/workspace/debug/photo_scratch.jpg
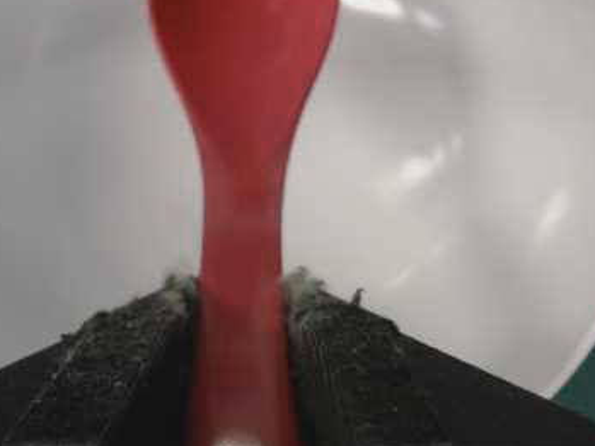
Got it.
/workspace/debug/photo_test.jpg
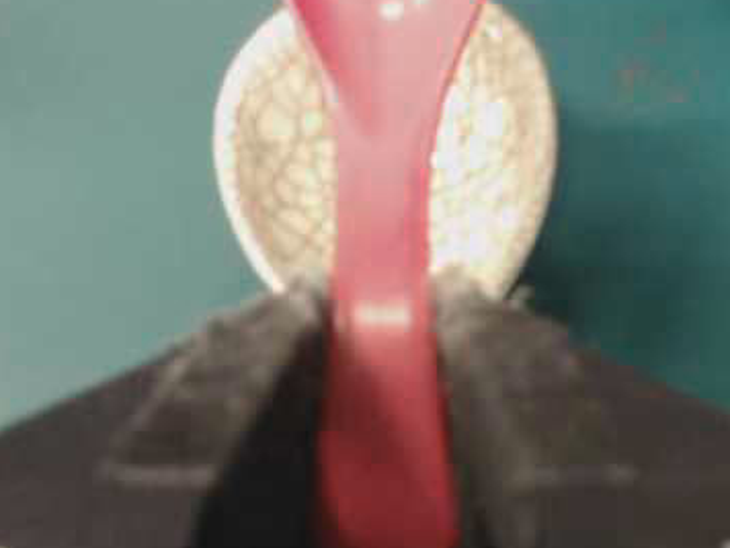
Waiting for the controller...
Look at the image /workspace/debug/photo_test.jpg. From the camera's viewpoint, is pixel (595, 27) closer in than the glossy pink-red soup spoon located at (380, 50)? no
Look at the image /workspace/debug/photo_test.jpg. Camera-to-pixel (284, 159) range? approximately 26.3cm
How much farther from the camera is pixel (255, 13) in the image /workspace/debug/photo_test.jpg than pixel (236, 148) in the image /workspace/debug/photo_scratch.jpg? 15.0cm
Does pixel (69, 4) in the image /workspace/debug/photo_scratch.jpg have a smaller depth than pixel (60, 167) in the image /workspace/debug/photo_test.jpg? yes
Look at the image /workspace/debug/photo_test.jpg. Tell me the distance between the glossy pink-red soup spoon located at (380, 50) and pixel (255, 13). approximately 15.7cm
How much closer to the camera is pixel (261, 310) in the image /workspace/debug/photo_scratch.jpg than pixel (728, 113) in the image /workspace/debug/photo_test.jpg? 12.8cm
